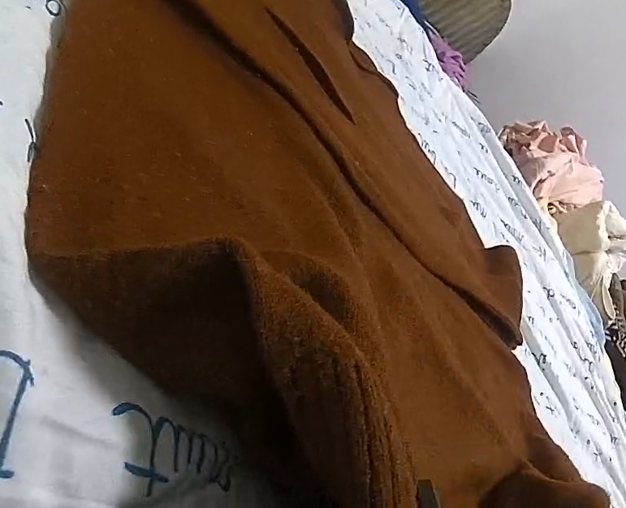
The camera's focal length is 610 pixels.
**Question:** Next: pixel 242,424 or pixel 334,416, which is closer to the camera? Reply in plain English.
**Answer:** Looking at pixel 242,424 and pixel 334,416, what sits nearer the lens is pixel 334,416.

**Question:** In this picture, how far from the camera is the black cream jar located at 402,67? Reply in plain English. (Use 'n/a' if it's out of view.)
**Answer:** n/a

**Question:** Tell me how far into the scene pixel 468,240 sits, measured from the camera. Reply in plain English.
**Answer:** From the viewpoint of this photo, pixel 468,240 is 523 mm away.

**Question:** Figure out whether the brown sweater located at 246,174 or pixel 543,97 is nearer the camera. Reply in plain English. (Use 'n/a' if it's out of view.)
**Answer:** Comparing pixel 543,97 with the brown sweater located at 246,174, the nearer to the camera is the brown sweater located at 246,174.

